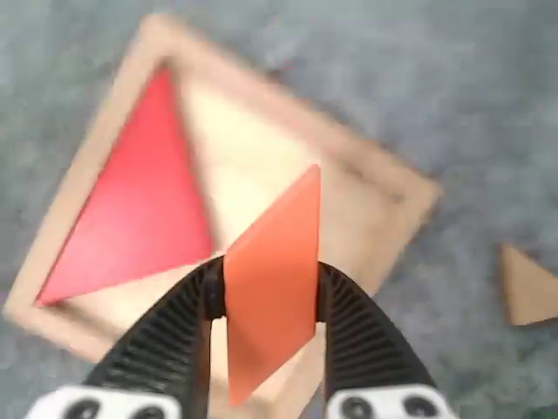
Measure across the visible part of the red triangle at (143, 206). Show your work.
Physical size ≈ 4.9 cm
Endpoints: (96, 182), (212, 241)
Size in the image = √((212 - 96)² + (241 - 182)²) = 130 px
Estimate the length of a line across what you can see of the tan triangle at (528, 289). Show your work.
Physical size ≈ 2.8 cm
Endpoints: (528, 257), (528, 324)
Size in the image = 324 - 257 = 67 px
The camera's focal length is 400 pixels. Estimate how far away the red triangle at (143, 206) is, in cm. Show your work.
Depth = focal length × physical size / size in the image = 400 × 4.9 / 130 = 15.1 cm
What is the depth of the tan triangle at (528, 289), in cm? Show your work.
Depth = focal length × physical size / size in the image = 400 × 2.8 / 67 = 16.7 cm
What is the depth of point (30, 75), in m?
0.146
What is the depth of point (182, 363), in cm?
8.3
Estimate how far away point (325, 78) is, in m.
0.149
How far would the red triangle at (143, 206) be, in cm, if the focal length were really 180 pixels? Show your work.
Depth = focal length × physical size / size in the image = 180 × 4.9 / 130 = 6.8 cm
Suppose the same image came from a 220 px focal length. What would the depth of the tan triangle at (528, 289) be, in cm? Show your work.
Depth = focal length × physical size / size in the image = 220 × 2.8 / 67 = 9.2 cm
